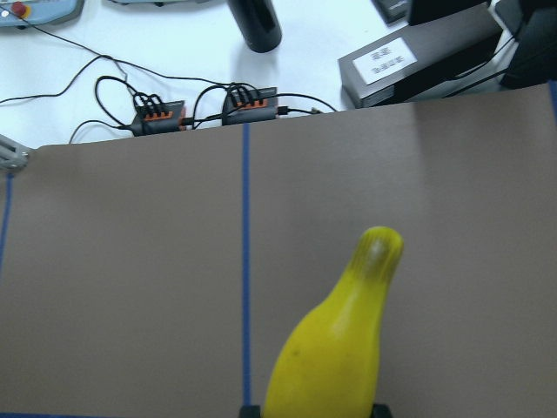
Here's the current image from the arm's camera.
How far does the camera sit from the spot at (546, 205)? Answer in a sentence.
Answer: As far as I can tell, the spot at (546, 205) is 46.3 cm from the camera.
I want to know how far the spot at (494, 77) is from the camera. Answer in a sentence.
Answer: From the viewpoint of this photo, the spot at (494, 77) is 57.8 cm away.
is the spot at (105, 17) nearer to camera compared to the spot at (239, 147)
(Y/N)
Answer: N.
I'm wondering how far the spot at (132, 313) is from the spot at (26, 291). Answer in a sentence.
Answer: The distance of the spot at (26, 291) from the spot at (132, 313) is about 18.7 cm.
